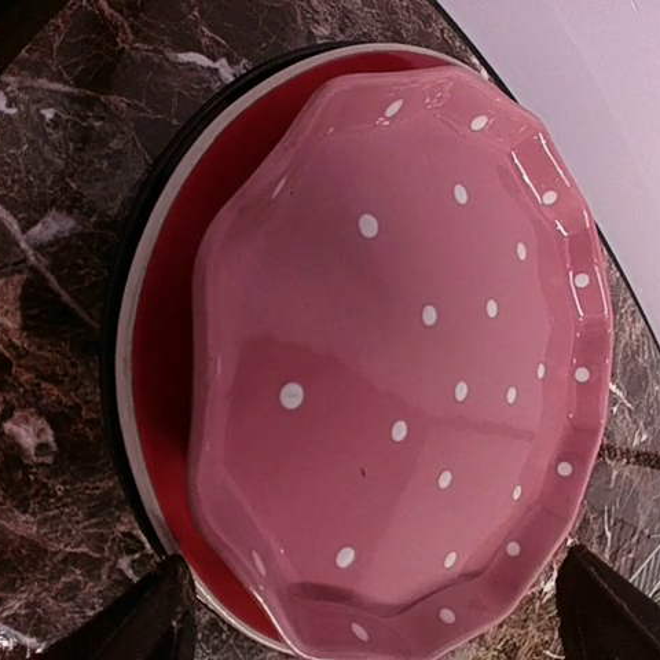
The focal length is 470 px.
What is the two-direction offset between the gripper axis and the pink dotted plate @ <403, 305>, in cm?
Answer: 0.8 centimeters right, 3.9 centimeters up
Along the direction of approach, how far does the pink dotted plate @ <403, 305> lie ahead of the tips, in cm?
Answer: 6.3 centimeters
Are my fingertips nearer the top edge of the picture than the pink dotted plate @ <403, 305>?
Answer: no
